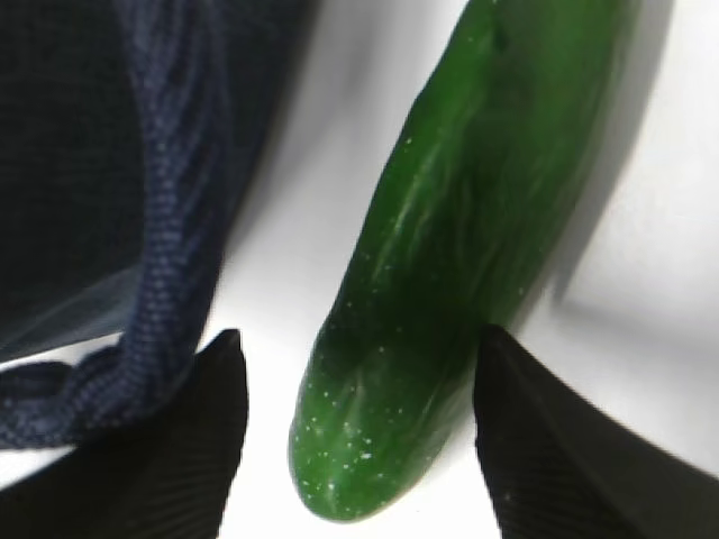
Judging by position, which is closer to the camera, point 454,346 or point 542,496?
point 542,496

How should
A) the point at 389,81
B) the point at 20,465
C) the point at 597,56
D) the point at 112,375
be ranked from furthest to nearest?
the point at 20,465 → the point at 389,81 → the point at 597,56 → the point at 112,375

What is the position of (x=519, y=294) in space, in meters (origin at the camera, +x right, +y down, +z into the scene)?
(0.037, 0.011, 0.128)

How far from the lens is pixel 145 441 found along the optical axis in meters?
0.08

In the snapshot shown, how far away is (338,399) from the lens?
13.6 cm

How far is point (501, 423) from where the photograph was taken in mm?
99

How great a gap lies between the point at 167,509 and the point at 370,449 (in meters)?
0.07

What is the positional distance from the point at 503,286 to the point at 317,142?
0.311 ft

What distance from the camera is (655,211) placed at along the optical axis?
0.13 meters

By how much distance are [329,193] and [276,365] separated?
0.236ft

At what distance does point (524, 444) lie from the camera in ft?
0.29

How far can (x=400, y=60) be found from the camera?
0.17 metres

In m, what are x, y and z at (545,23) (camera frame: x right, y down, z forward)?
(0.037, -0.045, 0.111)

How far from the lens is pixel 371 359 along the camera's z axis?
0.422ft

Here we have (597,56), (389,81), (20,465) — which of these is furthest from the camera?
(20,465)

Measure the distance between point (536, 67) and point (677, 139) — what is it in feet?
0.13

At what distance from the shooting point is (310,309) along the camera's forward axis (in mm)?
201

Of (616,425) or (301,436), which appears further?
(301,436)

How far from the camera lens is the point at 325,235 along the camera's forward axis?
0.19 metres

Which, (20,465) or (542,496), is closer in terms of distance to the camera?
(542,496)

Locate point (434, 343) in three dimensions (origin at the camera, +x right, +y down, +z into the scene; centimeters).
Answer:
(1.6, 2.1, 12.4)

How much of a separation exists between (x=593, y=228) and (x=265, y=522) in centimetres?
17.6
